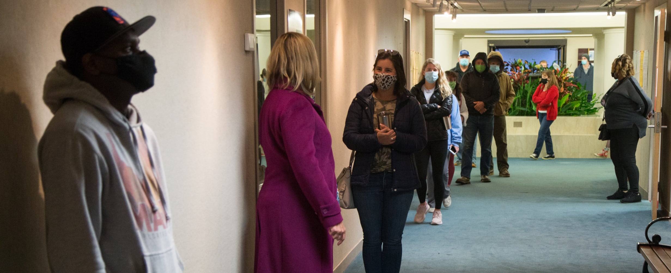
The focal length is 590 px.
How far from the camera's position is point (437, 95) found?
5.62 metres

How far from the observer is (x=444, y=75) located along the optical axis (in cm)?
575

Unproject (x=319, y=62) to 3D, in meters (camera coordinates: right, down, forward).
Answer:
(-0.11, -0.48, 3.82)

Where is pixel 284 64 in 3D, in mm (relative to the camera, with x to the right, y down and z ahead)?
(-212, -300, 2430)

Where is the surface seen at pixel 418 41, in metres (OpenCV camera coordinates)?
(1.29, -1.48, 9.16)

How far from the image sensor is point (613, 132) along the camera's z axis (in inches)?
260

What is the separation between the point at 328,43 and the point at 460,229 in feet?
8.33

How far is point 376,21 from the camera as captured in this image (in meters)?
5.51

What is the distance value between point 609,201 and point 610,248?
88.3 inches

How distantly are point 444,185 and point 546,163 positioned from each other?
522 cm

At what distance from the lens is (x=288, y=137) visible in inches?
91.8

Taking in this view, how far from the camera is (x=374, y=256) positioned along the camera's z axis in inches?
131

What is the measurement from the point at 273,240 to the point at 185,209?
1.50 feet

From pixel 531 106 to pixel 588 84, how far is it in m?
3.95

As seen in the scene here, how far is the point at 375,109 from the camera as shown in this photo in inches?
136

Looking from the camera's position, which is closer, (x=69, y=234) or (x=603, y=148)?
(x=69, y=234)

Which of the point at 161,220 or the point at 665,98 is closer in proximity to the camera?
the point at 161,220

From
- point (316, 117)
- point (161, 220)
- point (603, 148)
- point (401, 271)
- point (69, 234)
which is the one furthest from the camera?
point (603, 148)

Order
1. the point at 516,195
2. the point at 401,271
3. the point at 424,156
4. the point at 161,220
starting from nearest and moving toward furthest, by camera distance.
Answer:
the point at 161,220
the point at 401,271
the point at 424,156
the point at 516,195

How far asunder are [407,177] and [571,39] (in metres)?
16.7

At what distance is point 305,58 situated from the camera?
245 centimetres

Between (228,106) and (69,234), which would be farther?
(228,106)

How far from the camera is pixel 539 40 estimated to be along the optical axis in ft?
61.0
